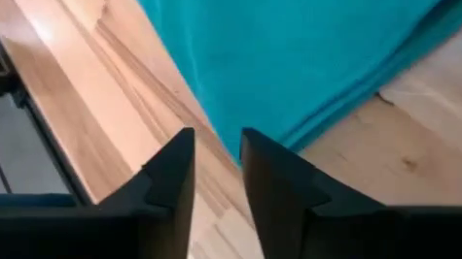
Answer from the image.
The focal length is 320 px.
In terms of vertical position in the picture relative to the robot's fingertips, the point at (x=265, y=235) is further down.
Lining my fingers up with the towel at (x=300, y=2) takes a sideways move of 3.9 centimetres to the right.
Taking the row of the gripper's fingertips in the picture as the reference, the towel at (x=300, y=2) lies above it.
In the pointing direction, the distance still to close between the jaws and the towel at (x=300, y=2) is 5.2 centimetres.
